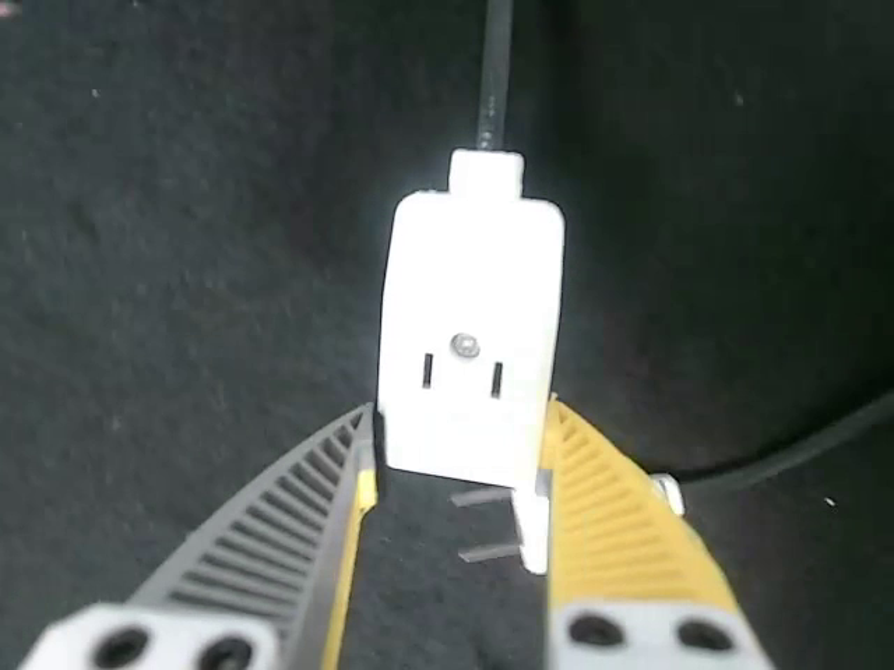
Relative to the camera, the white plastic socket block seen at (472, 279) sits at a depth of 10.7 cm.
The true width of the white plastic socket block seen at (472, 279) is 3.0 cm.
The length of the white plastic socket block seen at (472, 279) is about 5.7 cm.
